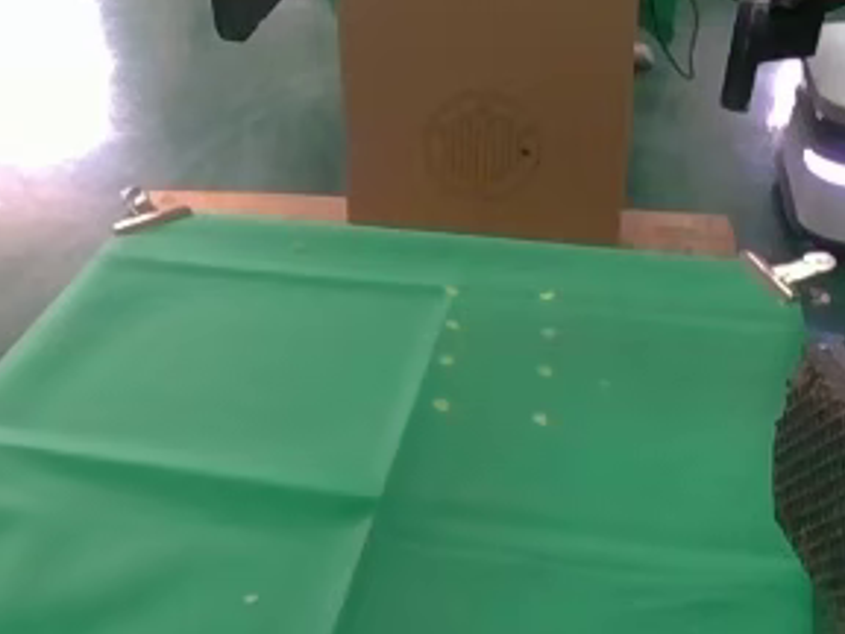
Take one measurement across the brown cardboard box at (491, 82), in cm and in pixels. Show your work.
True size ≈ 33.0 cm
Endpoints: (344, 75), (628, 90)
Apparent size = √((628 - 344)² + (90 - 75)²) = 284 px
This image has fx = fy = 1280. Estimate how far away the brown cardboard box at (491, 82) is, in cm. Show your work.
Distance = focal length × true size / apparent size = 1280 × 33.0 / 284 = 148.7 cm
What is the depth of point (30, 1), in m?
3.437
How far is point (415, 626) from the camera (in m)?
0.728
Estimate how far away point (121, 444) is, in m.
0.856
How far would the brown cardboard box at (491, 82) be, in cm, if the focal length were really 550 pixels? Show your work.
Distance = focal length × true size / apparent size = 550 × 33.0 / 284 = 63.9 cm
